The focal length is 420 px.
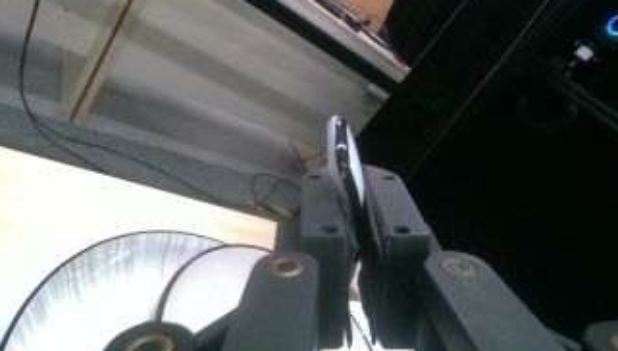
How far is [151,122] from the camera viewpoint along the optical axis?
1683 mm

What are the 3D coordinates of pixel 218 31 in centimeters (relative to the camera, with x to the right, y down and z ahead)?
(-29.1, -46.2, 134.3)

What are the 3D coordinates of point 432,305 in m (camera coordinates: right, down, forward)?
(0.020, 0.021, 0.068)

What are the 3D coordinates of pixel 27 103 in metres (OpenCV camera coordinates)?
(-0.898, -0.231, 1.324)

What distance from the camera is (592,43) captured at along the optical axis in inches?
46.56

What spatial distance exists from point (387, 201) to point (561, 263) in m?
1.311

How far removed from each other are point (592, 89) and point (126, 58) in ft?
4.553

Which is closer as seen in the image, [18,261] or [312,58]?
[18,261]

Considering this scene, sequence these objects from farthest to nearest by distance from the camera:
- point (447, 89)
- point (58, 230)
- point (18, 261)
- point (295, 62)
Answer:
point (295, 62) > point (447, 89) > point (58, 230) > point (18, 261)

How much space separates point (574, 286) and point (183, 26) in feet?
4.474

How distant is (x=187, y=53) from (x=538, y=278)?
127.9 centimetres

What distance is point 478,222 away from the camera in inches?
53.35

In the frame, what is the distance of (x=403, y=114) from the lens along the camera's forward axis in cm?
131.1

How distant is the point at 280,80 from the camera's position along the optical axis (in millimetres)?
1557

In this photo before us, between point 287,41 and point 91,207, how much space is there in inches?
49.68

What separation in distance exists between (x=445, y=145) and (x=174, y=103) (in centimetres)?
113.7

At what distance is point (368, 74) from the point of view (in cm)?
118.5

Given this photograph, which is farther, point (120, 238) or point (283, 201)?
point (283, 201)

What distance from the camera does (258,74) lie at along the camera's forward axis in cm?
150.6

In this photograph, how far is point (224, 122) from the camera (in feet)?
6.451

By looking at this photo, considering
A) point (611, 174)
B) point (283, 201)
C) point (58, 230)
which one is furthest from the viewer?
point (283, 201)

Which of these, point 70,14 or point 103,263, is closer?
point 103,263

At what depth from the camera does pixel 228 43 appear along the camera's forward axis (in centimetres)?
138.1
